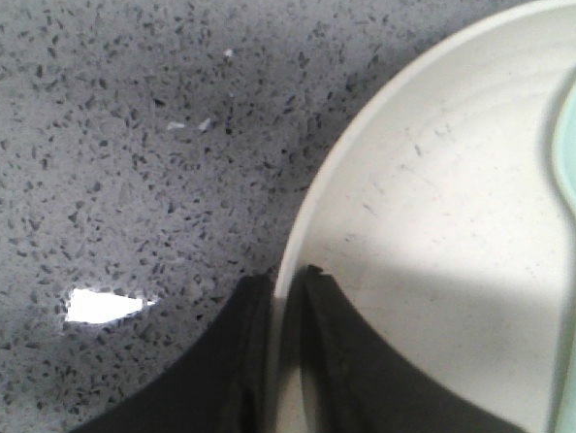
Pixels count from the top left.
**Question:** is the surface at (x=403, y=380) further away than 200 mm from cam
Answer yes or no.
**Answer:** No.

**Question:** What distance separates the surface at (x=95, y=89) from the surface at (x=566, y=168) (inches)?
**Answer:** Around 5.5 in.

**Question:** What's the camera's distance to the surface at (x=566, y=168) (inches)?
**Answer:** Looks like 5.7 in.

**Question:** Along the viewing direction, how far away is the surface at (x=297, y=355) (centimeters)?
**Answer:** About 12.4 cm from the camera.

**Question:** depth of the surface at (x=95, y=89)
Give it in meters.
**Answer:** I'd estimate 0.133 m.

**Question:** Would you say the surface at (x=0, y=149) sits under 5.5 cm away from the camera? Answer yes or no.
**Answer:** No.

